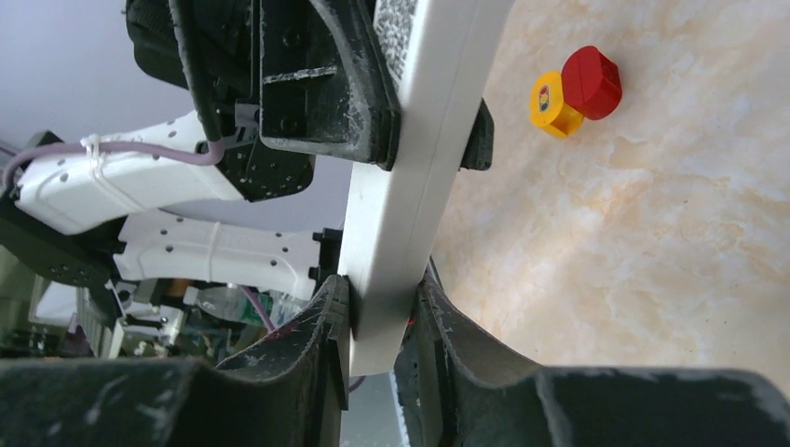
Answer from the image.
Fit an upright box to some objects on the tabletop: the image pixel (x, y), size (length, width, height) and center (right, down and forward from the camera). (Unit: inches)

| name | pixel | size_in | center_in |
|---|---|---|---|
| red plastic cap | [591, 82] | [2.2, 1.6, 1.3] | [7.2, -5.0, 14.4] |

